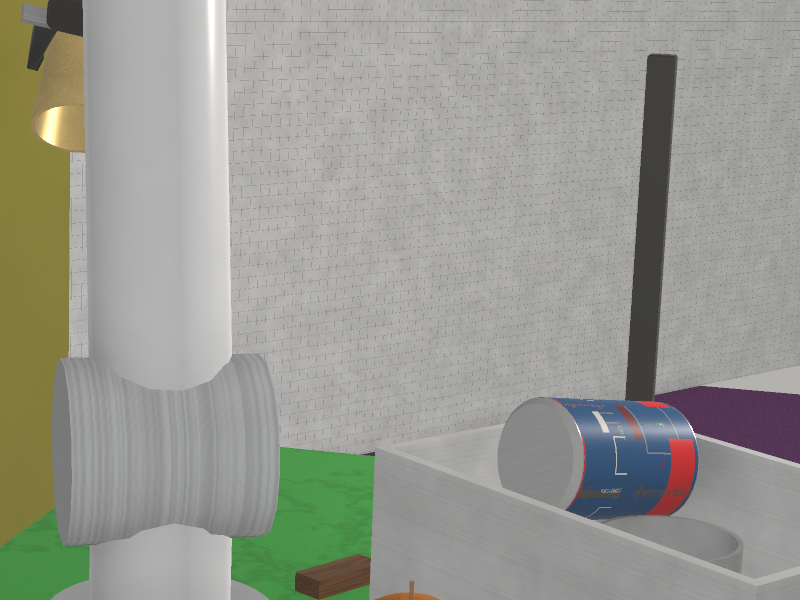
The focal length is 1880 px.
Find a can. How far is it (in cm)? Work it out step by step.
Position in the image: (600, 456)
Edge pixels: (497, 455), (698, 463)
Apparent size = sqrt((698 - 497)^2 + (463 - 455)^2) = 201 px
Physical size ≈ 12.6 cm
Depth = focal length * physical size / apparent size = 1880 * 12.6 / 201 = 117.9 cm
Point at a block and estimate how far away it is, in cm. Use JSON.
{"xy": [334, 577], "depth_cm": 124.0}
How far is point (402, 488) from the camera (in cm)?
114.0
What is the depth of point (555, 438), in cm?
111.8
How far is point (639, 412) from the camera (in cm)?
115.8
